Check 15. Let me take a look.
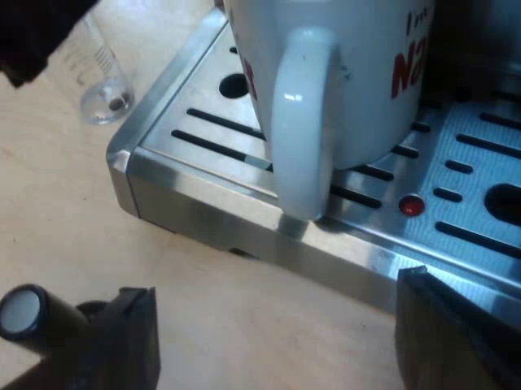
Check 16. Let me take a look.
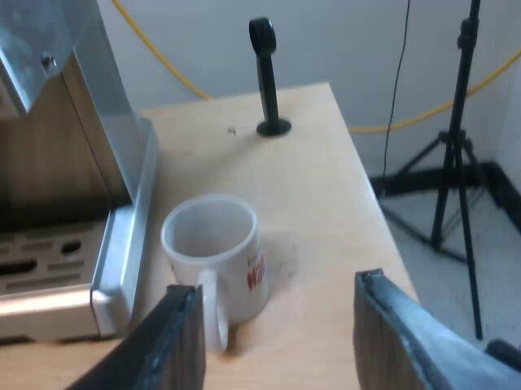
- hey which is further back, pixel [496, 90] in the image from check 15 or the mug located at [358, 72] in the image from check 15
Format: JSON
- {"estimate": "pixel [496, 90] in the image from check 15"}
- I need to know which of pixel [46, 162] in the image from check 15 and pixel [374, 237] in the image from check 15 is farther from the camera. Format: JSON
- {"estimate": "pixel [46, 162] in the image from check 15"}
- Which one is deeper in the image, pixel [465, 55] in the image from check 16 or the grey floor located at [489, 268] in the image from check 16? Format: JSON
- {"estimate": "grey floor located at [489, 268] in the image from check 16"}
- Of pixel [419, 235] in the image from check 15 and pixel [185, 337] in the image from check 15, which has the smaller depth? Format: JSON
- {"estimate": "pixel [419, 235] in the image from check 15"}
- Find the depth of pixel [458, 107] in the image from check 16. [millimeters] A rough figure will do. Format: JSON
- {"estimate_mm": 1156}
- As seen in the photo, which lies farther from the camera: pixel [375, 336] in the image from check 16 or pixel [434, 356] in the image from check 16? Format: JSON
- {"estimate": "pixel [375, 336] in the image from check 16"}
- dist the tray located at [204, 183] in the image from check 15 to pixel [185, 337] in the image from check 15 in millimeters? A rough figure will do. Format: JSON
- {"estimate_mm": 84}
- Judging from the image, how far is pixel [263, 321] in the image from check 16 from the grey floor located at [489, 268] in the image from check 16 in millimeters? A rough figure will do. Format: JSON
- {"estimate_mm": 1164}
